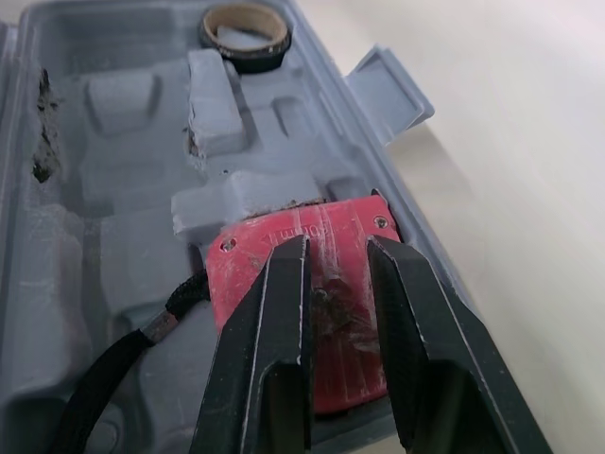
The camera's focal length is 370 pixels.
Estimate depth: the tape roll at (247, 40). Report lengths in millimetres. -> about 161 millimetres
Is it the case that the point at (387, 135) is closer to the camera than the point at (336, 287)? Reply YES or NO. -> NO
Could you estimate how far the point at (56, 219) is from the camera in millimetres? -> about 100 millimetres
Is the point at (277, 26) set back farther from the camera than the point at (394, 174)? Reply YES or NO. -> YES
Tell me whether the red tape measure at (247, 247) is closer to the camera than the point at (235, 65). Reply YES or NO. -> YES
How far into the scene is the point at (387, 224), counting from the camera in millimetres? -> about 106 millimetres
